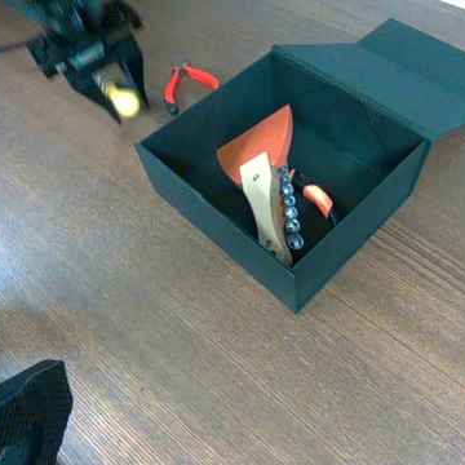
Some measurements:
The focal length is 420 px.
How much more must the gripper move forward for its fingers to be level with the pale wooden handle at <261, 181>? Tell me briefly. 31.8 centimeters.
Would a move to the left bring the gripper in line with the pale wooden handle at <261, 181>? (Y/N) Y
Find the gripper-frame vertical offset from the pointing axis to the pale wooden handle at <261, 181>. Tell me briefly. It's 5.4 centimeters down in the gripper's frame.
